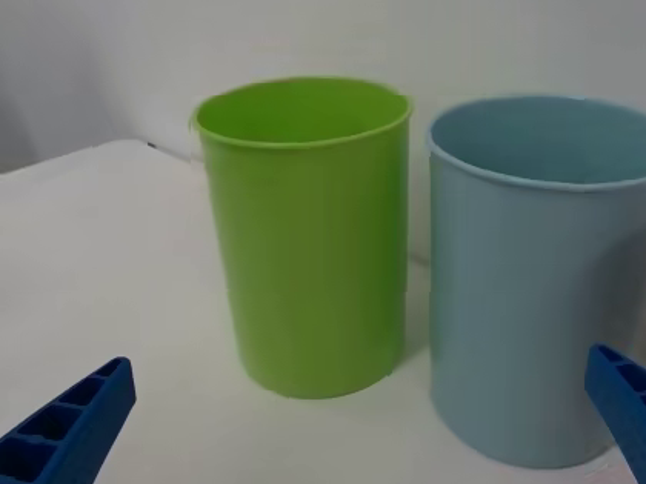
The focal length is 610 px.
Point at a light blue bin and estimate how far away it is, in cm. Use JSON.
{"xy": [542, 318], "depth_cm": 35.9}
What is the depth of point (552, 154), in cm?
46.2
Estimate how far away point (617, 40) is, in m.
0.453
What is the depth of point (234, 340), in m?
0.554
